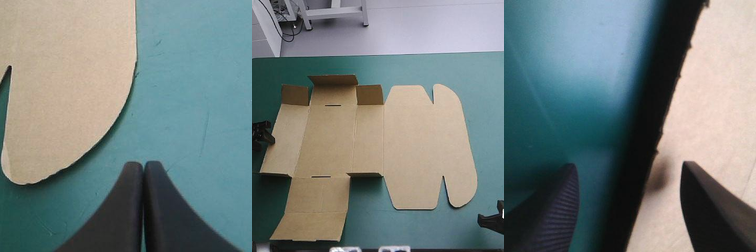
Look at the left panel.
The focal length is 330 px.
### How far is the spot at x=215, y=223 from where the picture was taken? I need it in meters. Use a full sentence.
In camera coordinates, the spot at x=215, y=223 has a depth of 0.202 meters.

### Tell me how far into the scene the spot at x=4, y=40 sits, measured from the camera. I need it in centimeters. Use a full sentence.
Seen from the camera, the spot at x=4, y=40 lies at a depth of 26.5 centimeters.

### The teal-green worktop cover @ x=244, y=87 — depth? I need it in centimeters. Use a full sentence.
The camera sees the teal-green worktop cover @ x=244, y=87 at a depth of 22.6 centimeters.

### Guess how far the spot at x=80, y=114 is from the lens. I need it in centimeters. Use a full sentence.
The spot at x=80, y=114 lies at roughly 23.6 centimeters from the camera.

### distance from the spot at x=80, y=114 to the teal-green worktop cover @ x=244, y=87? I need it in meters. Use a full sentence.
The estimated distance from the teal-green worktop cover @ x=244, y=87 to the spot at x=80, y=114 is 0.117 meters.

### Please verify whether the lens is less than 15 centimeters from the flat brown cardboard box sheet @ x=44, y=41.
nope

